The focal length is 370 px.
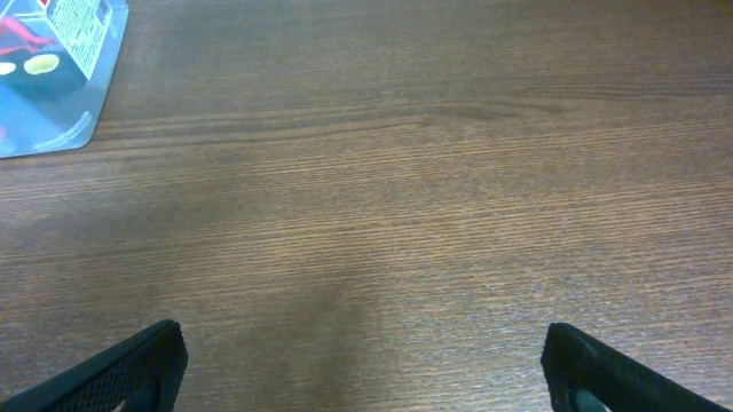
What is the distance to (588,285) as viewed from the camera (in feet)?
0.638

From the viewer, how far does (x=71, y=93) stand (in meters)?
0.243

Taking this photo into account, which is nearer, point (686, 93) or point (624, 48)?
point (686, 93)

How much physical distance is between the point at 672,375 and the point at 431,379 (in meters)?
0.113

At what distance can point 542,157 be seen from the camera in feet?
0.782

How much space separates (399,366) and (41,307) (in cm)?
18.7

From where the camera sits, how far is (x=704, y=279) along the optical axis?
19.5 cm

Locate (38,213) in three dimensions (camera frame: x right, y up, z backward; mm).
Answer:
(-196, -5, -222)

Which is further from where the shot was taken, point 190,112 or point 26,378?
point 190,112

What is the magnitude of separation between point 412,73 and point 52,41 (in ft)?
0.755

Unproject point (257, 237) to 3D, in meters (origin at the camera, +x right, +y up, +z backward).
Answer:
(-0.060, -0.019, -0.211)

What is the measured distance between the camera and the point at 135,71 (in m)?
0.287

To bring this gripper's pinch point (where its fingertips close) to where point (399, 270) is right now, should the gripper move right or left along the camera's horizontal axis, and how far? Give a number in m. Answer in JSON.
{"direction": "right", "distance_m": 0.020}

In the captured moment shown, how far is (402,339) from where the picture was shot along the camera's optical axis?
182 mm

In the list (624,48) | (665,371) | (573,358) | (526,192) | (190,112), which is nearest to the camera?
(573,358)

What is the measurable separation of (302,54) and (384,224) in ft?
0.542

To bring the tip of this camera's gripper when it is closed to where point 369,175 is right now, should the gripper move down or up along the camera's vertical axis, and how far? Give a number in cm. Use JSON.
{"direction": "up", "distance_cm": 5.3}

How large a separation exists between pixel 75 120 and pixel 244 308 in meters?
0.182

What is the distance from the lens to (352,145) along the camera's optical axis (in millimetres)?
245

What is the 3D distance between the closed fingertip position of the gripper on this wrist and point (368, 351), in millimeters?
91

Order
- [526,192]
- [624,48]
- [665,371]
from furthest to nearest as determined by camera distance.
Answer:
[624,48] > [526,192] > [665,371]

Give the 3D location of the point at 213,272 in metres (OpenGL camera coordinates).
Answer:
(-0.081, -0.037, -0.201)

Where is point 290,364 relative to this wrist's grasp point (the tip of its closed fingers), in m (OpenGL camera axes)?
(-0.034, -0.041, -0.081)

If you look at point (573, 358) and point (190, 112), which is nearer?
point (573, 358)

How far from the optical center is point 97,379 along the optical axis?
0.065 metres

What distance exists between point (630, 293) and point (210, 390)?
0.215m

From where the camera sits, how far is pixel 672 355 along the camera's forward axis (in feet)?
0.578
